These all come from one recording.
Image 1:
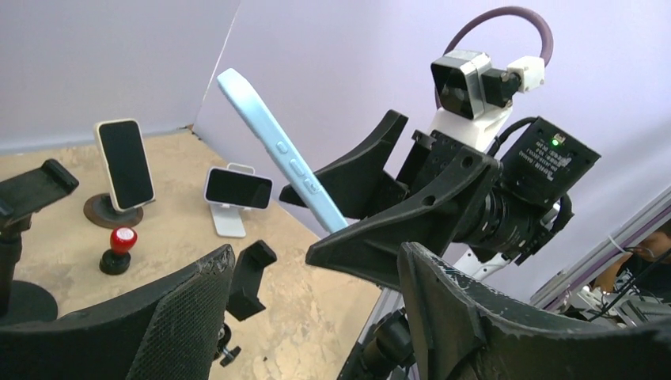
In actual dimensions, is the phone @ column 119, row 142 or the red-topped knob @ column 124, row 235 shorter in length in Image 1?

The red-topped knob.

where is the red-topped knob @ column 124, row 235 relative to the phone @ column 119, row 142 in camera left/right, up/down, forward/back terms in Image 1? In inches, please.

Right by 1.5 in, down by 5.8 in, back by 1.8 in.

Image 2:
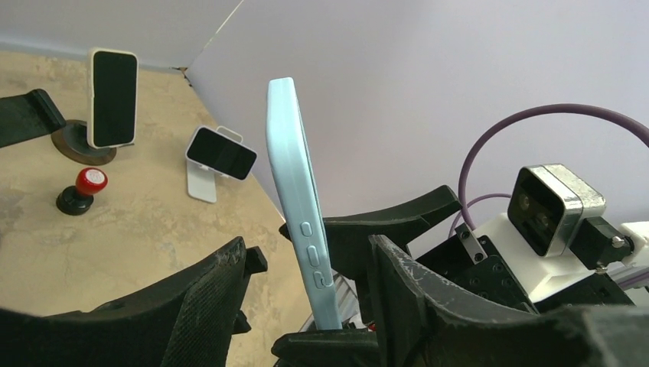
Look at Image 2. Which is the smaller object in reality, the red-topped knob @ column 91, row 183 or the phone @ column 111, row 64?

The red-topped knob.

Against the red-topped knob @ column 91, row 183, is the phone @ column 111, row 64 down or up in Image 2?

Up.

